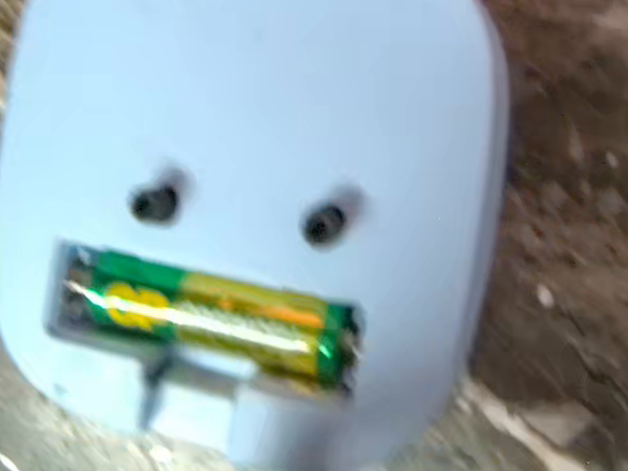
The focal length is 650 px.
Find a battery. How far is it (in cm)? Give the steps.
Pixel: (293, 333)
Edge pixels: (63, 281), (358, 353)
Size in the image = √((358 − 63)² + (353 − 281)²) = 304 px
Actual size ≈ 5.6 cm
Distance = focal length × actual size ÷ size in the image = 650 × 5.6 ÷ 304 = 12.0 cm
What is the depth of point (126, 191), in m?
0.12
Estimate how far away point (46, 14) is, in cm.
11.9
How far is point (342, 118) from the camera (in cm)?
10.7
